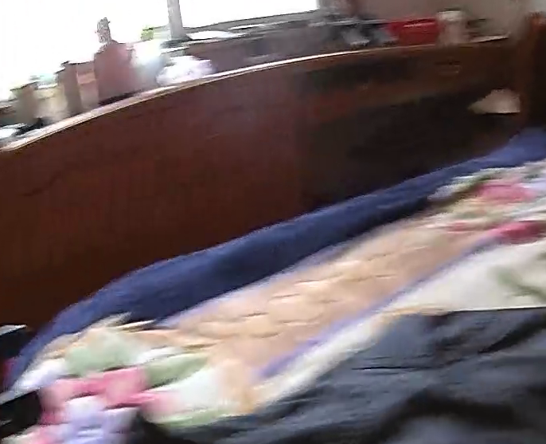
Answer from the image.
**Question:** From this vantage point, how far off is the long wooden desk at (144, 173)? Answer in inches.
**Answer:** 43.5 in

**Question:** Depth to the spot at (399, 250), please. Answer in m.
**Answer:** 0.623 m

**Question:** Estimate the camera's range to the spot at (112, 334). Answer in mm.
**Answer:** 522 mm

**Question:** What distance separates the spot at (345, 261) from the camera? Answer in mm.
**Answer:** 619 mm

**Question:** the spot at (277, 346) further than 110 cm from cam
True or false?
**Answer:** false

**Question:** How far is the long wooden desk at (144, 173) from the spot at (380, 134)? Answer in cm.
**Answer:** 73.1 cm

